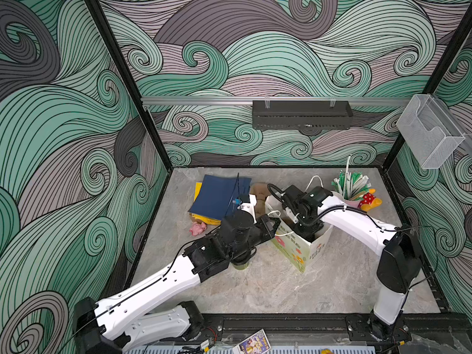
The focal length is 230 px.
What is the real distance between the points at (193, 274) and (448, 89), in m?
1.061
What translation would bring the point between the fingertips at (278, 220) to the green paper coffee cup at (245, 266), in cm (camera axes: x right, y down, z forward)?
-11.7, 19.4, 14.8
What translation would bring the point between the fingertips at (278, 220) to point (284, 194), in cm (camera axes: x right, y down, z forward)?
1.5, -7.9, -1.3
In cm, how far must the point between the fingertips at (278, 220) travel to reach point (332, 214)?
18.9
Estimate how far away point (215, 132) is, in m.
1.117
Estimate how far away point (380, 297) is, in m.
0.599
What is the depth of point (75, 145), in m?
0.669
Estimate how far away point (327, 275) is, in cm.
86.6
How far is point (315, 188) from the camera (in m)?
0.636
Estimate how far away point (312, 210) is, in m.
0.604
